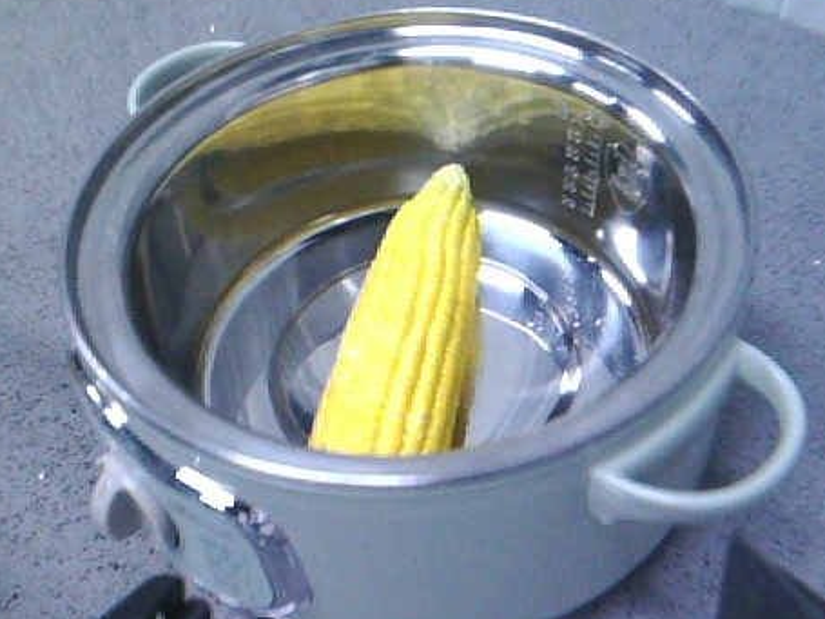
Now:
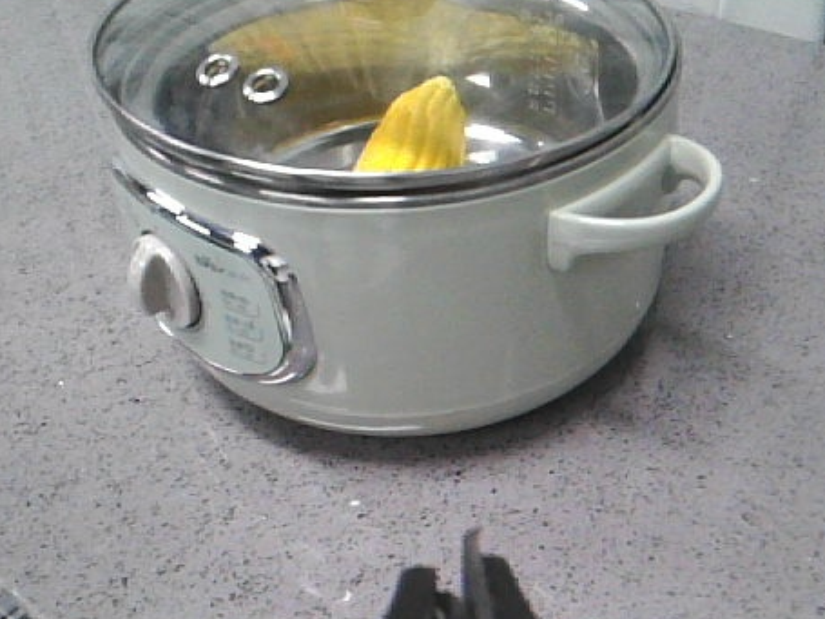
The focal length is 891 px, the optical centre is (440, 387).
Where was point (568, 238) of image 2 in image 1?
[611, 503]
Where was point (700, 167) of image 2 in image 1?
[774, 392]
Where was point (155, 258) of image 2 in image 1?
[121, 492]
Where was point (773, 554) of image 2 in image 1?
out of view
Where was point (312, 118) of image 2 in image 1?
[310, 217]
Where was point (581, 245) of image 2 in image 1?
[624, 513]
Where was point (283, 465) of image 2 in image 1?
out of view
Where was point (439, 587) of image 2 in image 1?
on the gripper
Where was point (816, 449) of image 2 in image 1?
out of view
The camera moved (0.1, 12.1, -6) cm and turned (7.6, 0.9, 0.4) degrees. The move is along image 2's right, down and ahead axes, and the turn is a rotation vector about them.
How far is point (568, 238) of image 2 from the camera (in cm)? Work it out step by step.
Match in image 1: (611, 503)
Lens distortion: small
Without the rotation = (611, 503) rotated by (-7.6, -0.9, -0.4) degrees = (602, 624)
Disparity in y = 624 - 238 = 386 px
Pixels from centre = 624 - 387 = 237 px
Depth = (focal length · move down - pixels from centre · move ahead) / disparity = (891 · 12.1 - 237 · (-6)) / 386 = (10781.1 - (-1422)) / 386 = 12203.1 / 386 = 31.6 cm
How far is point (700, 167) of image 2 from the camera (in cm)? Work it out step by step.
Match in image 1: (774, 392)
Lens distortion: small
Without the rotation = (774, 392) rotated by (-7.6, -0.9, -0.4) degrees = (762, 508)
Disparity in y = 508 - 167 = 341 px
Pixels from centre = 508 - 387 = 121 px
Depth = (focal length · move down - pixels from centre · move ahead) / disparity = (891 · 12.1 - 121 · (-6)) / 341 = (10781.1 - (-726)) / 341 = 11507.1 / 341 = 33.7 cm
